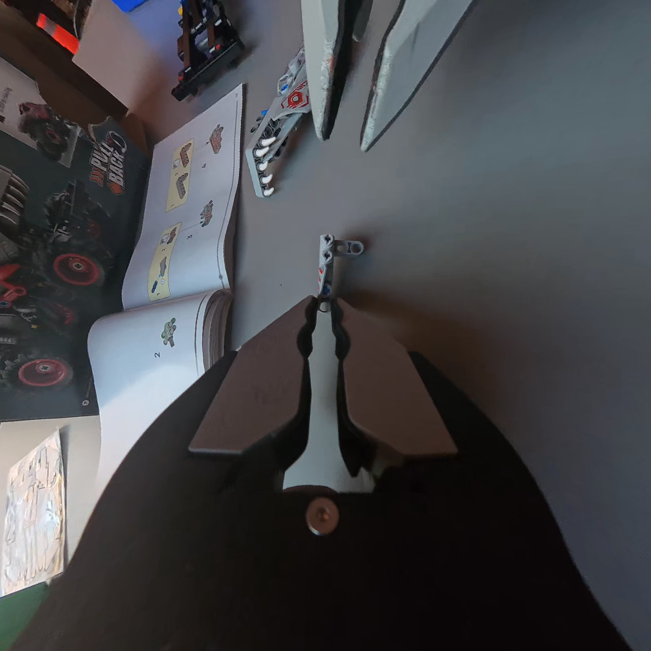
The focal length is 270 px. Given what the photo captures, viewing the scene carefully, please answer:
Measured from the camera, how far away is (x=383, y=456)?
6.6 cm

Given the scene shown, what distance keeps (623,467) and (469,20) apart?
22.7cm

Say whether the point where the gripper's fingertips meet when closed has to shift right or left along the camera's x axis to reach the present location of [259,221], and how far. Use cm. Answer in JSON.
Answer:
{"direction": "left", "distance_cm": 4.8}

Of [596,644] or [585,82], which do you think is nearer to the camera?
[596,644]

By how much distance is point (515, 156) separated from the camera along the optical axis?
12.7 cm

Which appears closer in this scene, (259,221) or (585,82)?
(585,82)

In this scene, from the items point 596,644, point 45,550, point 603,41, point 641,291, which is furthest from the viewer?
point 45,550

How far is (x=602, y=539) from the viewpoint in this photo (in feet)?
0.298

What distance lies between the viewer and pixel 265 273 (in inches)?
7.27

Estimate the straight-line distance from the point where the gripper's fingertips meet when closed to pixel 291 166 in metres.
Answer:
0.109

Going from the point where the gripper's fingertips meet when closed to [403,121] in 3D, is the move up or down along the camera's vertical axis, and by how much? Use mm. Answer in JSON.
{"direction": "up", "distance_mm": 104}

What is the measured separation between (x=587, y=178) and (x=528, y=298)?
0.055 m

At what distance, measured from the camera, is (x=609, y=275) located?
10.4 centimetres

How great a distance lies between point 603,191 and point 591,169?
0.011 meters

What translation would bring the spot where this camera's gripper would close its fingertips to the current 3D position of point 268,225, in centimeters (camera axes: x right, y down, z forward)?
(-4.0, -5.5, 4.1)

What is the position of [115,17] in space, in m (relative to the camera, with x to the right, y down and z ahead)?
(-0.348, -0.512, 0.453)

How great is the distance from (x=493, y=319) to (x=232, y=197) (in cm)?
19.8

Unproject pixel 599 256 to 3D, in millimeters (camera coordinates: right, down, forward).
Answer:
(107, -27, 106)

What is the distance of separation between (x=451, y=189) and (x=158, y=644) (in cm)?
17.4

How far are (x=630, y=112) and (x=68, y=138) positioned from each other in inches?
14.45

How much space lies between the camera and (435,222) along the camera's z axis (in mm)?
139

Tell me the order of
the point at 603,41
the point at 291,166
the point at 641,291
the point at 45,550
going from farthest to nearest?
the point at 45,550 > the point at 291,166 > the point at 603,41 > the point at 641,291

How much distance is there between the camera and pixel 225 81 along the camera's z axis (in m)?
0.256

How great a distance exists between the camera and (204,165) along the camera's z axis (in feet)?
0.792

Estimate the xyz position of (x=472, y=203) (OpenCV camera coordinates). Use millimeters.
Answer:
(71, -59, 132)

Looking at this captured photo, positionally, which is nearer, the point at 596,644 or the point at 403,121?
the point at 596,644

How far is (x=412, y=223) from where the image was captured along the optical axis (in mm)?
144
